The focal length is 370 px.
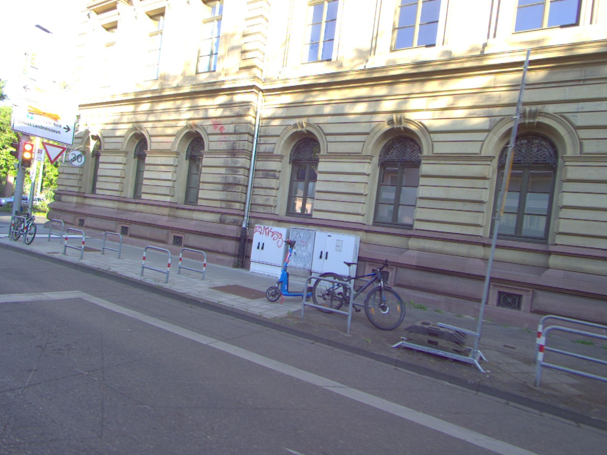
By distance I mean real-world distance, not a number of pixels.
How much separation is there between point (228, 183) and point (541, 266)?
29.4ft

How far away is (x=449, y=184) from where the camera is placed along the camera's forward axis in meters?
9.06

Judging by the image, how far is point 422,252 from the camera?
924 cm

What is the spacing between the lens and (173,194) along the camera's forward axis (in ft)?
45.2

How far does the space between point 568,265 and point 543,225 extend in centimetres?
118

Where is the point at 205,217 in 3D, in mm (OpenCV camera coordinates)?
(-3299, -326, 12638)

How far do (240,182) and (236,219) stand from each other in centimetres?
114

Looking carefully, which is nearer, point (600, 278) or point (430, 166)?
point (600, 278)

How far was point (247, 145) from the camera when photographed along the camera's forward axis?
474 inches

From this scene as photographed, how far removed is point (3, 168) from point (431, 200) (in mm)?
60703

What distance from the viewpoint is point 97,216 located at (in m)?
15.8

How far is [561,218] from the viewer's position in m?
7.92

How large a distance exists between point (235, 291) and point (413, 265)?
14.2ft

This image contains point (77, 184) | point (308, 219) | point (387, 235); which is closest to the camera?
point (387, 235)

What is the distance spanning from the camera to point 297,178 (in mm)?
12717

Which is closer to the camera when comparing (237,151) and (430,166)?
(430,166)

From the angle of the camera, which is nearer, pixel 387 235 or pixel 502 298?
pixel 502 298

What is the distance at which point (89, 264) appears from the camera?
30.8 feet

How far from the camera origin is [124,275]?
837 centimetres

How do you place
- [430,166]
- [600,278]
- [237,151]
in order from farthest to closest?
[237,151] → [430,166] → [600,278]

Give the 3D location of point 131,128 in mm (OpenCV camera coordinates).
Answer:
(-6947, -3822, 15212)

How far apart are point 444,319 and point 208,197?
838 centimetres

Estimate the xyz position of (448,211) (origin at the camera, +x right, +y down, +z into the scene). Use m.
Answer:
(3.50, -0.38, 9.03)
